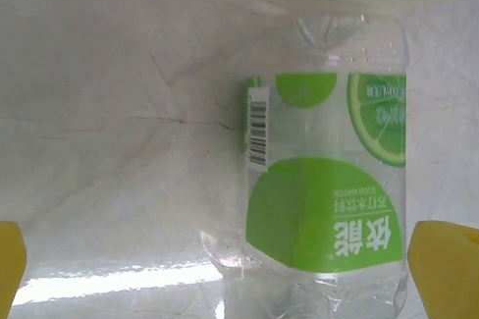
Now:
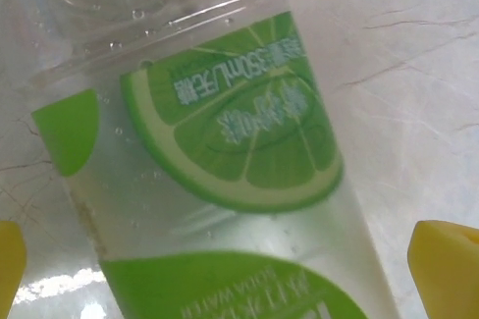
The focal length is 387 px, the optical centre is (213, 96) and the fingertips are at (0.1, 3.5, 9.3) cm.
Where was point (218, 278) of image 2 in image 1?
[353, 181]
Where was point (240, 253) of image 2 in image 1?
[366, 174]
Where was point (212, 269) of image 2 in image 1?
[353, 176]
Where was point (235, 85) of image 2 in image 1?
[386, 98]
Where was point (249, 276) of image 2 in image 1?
[366, 187]
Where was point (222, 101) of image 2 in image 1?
[380, 102]
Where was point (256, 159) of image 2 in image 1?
[384, 134]
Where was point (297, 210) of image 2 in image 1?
[391, 166]
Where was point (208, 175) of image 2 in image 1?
[366, 131]
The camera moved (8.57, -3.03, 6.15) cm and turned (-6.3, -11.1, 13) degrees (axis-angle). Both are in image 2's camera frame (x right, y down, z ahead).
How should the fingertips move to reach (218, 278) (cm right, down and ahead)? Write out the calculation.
In image 1: (353, 181)
Lens distortion: small
Without the rotation = (353, 181) rotated by (6.3, 11.1, -13) degrees = (455, 98)
Parallax in x = 455 - 218 = 237 px
Pixels from centre = 455 - 213 = 242 px
Depth = (focal length × move right - pixels from centre × move ahead) / parallax = (387 × 8.57 - 242 × 6.15) / 237 = (3316.59 - 1488.3) / 237 = 1828.29 / 237 = 7.7 cm
Right of the camera = (x - centre x) × depth / focal length = (218 - 213) × 7.7 / 387 = 0.1 cm
Down from the camera = (y - centre y) × depth / focal length = (278 - 96) × 7.7 / 387 = 3.6 cm
From the fingertips = (right, down, depth) - fingertips = (0.1, 3.6, 7.7) - (0.1, 3.5, 9.3) = (0.0, 0.1, -1.6) cm
Between the fingers? yes
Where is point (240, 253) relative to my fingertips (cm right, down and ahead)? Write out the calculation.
In image 1: (366, 174)
Lens distortion: small
Without the rotation = (366, 174) rotated by (6.3, 11.1, -13) degrees = (469, 88)
Parallax in x = 469 - 240 = 229 px
Pixels from centre = 469 - 213 = 256 px
Depth = (focal length × move right - pixels from centre × move ahead) / parallax = (387 × 8.57 - 256 × 6.15) / 229 = (3316.59 - 1574.4) / 229 = 1742.19 / 229 = 7.6 cm
Right of the camera = (x - centre x) × depth / focal length = (240 - 213) × 7.6 / 387 = 0.5 cm
Down from the camera = (y - centre y) × depth / focal length = (253 - 96) × 7.6 / 387 = 3.1 cm
From the fingertips = (right, down, depth) - fingertips = (0.5, 3.1, 7.6) - (0.1, 3.5, 9.3) = (0.4, -0.4, -1.7) cm
Between the fingers? maybe
